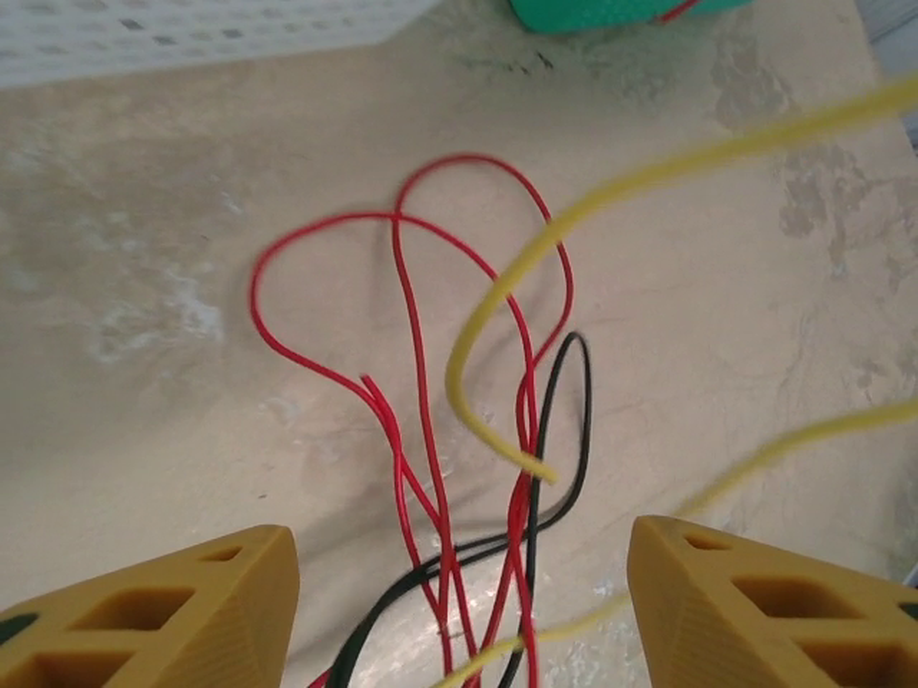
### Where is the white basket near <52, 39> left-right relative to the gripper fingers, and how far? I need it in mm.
125 mm left

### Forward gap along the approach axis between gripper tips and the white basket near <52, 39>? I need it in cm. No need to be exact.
12 cm

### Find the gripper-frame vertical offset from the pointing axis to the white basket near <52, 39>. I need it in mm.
80 mm up

